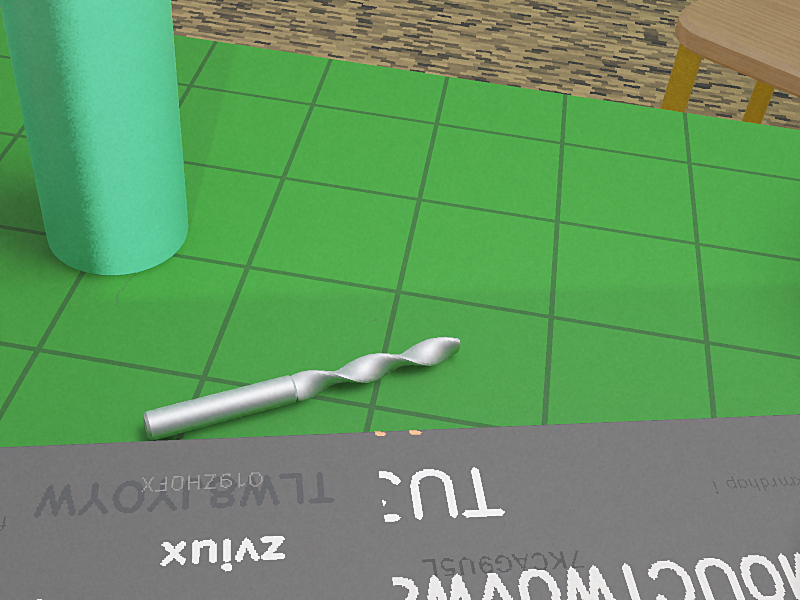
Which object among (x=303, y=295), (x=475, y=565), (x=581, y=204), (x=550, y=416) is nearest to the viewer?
(x=475, y=565)

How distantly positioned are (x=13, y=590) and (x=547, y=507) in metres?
0.079

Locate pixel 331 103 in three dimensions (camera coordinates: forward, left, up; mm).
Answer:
(305, 20, 59)

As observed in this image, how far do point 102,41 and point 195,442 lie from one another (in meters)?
0.087

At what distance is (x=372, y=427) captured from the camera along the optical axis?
216 millimetres

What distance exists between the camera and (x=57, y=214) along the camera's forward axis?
0.765 feet

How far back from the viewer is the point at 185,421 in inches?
8.17

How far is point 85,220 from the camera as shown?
0.758ft

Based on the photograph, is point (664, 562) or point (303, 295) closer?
point (664, 562)

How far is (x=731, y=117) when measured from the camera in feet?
6.018

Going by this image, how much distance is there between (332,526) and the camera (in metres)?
0.154

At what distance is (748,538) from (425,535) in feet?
0.165

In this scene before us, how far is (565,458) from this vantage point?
0.548ft

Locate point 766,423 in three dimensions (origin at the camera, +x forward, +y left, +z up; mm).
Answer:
(176, -63, -21)

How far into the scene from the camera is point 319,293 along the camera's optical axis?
0.245m

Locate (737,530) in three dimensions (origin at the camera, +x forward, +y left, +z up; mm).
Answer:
(160, -53, -36)

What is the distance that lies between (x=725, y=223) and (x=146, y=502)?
0.605ft

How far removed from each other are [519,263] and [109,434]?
0.357ft

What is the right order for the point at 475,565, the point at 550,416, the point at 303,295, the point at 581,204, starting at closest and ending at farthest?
the point at 475,565 < the point at 550,416 < the point at 303,295 < the point at 581,204

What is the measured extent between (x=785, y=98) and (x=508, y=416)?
185.6 centimetres

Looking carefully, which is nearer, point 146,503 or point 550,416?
point 146,503

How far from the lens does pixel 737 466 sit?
16.9 cm

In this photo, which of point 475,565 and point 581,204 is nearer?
point 475,565
